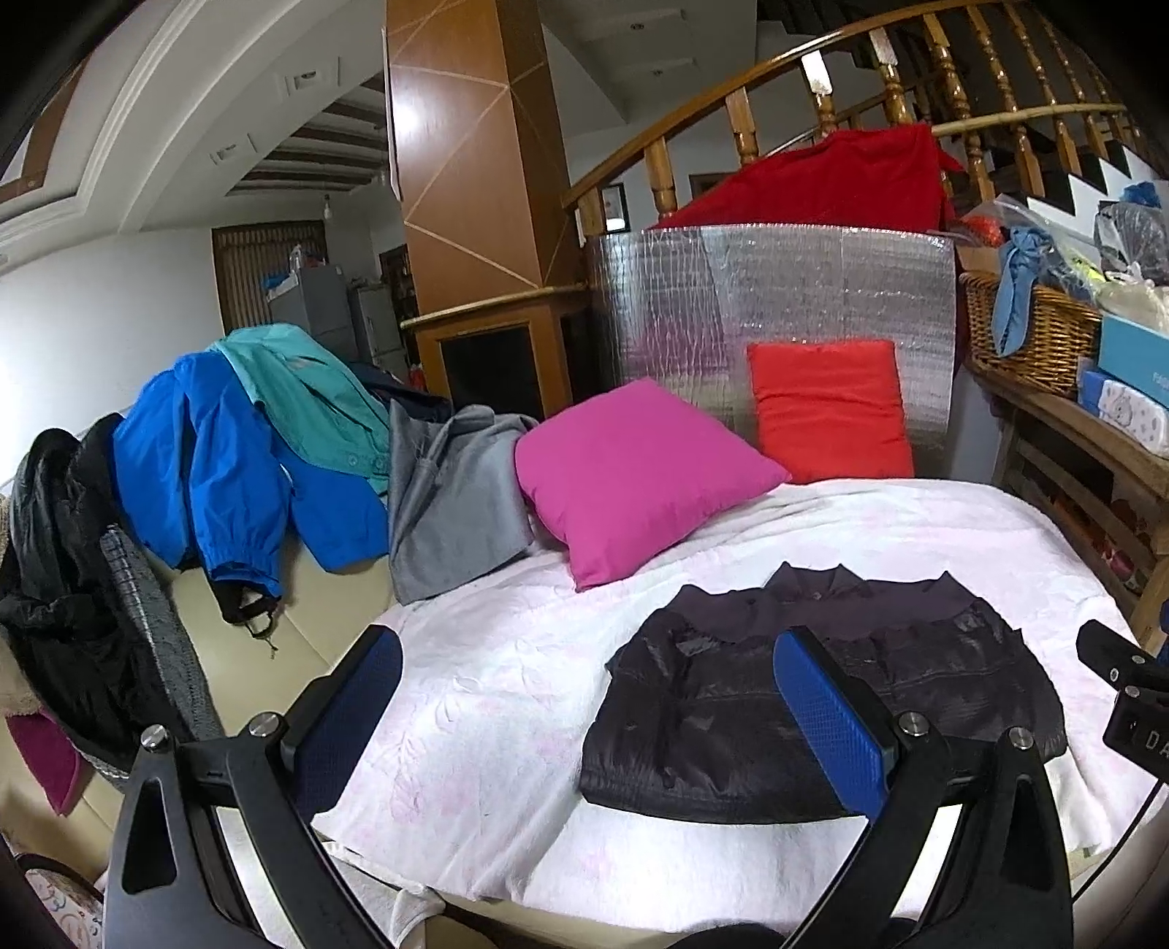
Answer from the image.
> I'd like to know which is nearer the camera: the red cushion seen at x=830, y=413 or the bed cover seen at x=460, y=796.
the bed cover
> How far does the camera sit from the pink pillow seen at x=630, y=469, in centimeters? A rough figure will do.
72 cm
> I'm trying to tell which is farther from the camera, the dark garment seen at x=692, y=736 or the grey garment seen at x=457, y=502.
the grey garment
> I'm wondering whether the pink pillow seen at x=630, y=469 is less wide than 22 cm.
no
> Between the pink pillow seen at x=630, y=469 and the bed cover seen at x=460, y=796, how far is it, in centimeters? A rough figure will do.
53 cm
